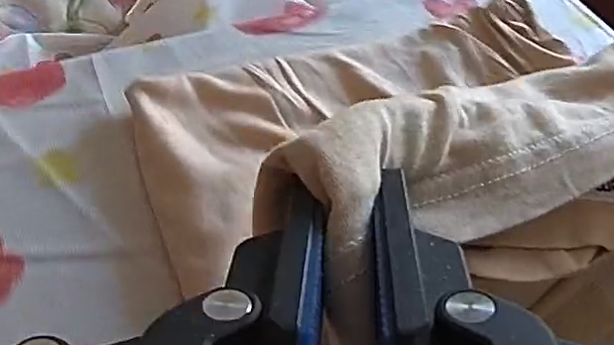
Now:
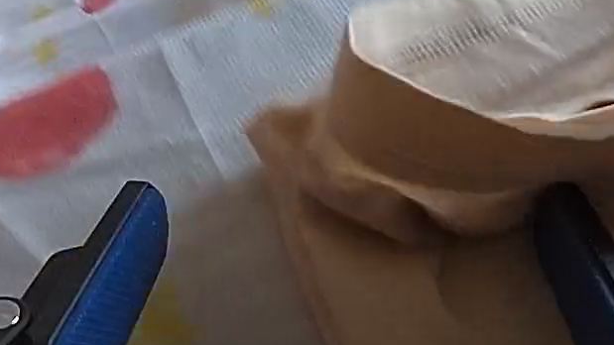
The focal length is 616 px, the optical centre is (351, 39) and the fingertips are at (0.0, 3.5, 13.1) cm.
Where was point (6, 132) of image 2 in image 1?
[3, 86]
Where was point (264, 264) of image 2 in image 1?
[124, 152]
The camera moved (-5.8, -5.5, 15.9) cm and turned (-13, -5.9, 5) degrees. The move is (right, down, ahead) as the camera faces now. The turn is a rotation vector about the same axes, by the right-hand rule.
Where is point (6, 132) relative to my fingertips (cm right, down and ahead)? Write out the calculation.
In image 1: (3, 86)
Lens distortion: large, but it mostly cancels out here
With the camera's turn undone = (3, 86) rotated by (13, 5.9, -5) degrees = (81, -27)
Disparity in y = -27 - 132 = -159 px
Pixels from centre = -27 - 39 = -66 px
Depth = (focal length * move down - pixels from centre * move ahead) / disparity = (616 * (-5.5) - (-66) * 15.9) / (-159) = (-3388 - (-1049.4)) / (-159) = -2338.6 / (-159) = 14.7 cm
Right of the camera ≈ -9.4 cm
Down from the camera ≈ 2.5 cm
From the fingertips = (right, down, depth) - fingertips = (-9.4, 2.5, 14.7) - (0.0, 3.5, 13.1) = (-9.4, -1.0, 1.6) cm
If I closed now, would that point be between the fingertips? no
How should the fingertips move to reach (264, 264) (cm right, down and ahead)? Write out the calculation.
In image 1: (124, 152)
Lens distortion: large, but it mostly cancels out here
With the camera's turn undone = (124, 152) rotated by (13, 5.9, -5) degrees = (201, 25)
Disparity in y = 25 - 264 = -239 px
Pixels from centre = 25 - 39 = -14 px
Depth = (focal length * move down - pixels from centre * move ahead) / disparity = (616 * (-5.5) - (-14) * 15.9) / (-239) = (-3388 - (-222.6)) / (-239) = -3165.4 / (-239) = 13.2 cm
Right of the camera ≈ -2.0 cm
Down from the camera ≈ 5.1 cm
From the fingertips = (right, down, depth) - fingertips = (-2.0, 5.1, 13.2) - (0.0, 3.5, 13.1) = (-2.0, 1.6, 0.1) cm
If I closed now, would that point be between the fingertips? maybe
